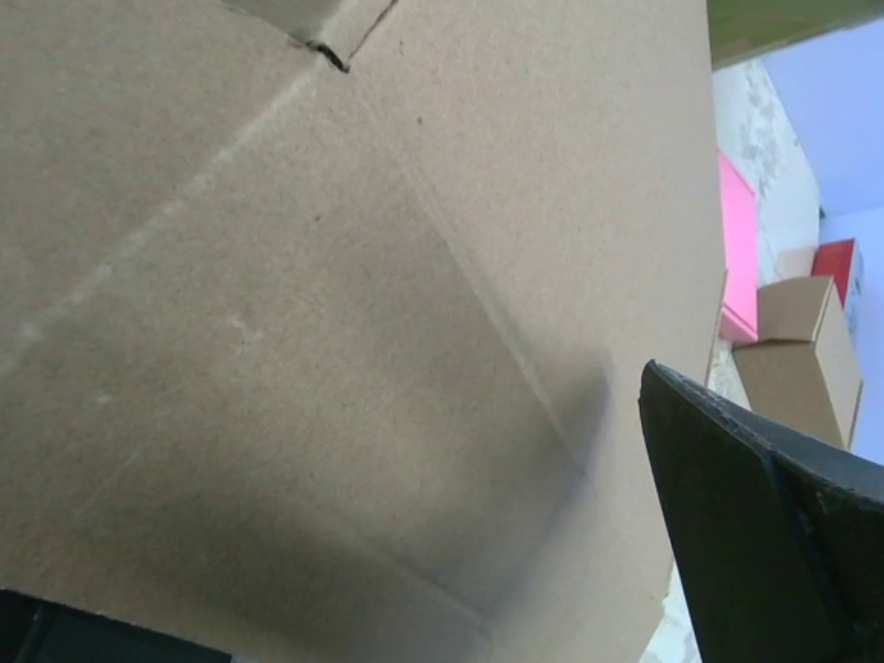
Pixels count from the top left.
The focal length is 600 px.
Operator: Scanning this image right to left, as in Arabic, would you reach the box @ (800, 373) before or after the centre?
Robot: Before.
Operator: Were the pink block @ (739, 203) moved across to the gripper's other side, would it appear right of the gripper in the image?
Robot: No.
